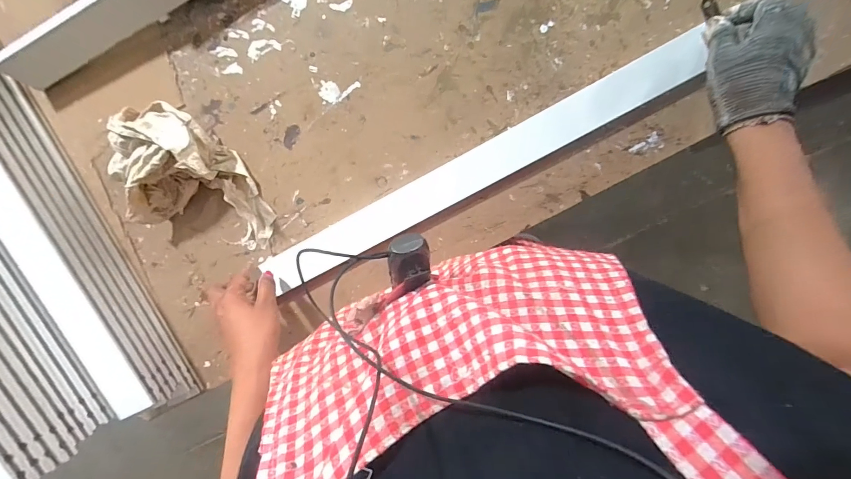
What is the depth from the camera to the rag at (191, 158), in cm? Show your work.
Opposite edges: (107, 173), (275, 212)
Physical size across the view ≈ 22.0 cm
Size in pixels = sqrt((275 - 107)^2 + (212 - 173)^2) = 172 px
Focal length ≈ 370 px
Distance = focal length * physical size / size in pixels = 370 * 22.0 / 172 = 47.3 cm
